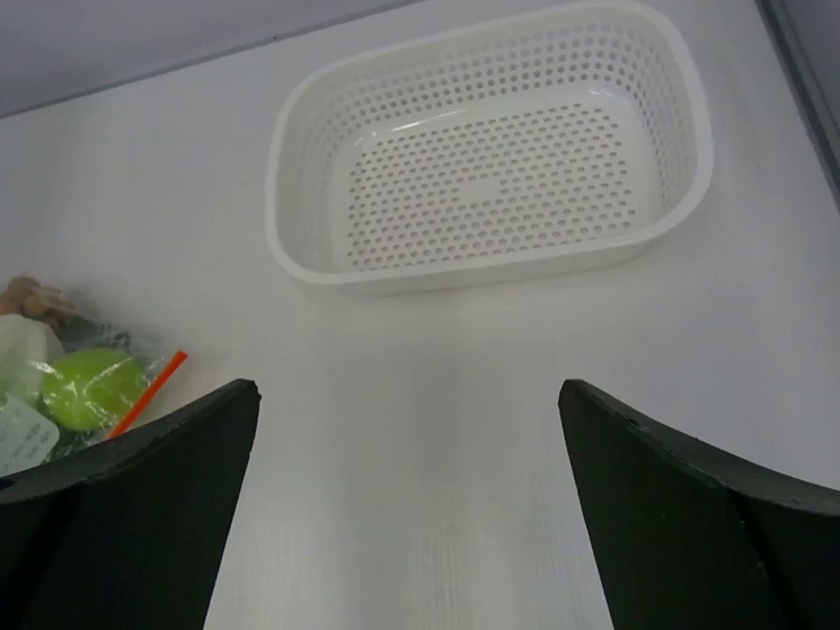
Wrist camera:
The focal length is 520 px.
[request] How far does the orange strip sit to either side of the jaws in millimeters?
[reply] left: 219 mm
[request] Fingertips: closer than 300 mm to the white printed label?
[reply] no
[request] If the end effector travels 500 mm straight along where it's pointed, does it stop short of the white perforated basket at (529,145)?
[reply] no
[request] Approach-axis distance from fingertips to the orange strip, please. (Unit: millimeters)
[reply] 198 mm
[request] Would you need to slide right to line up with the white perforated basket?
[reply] yes
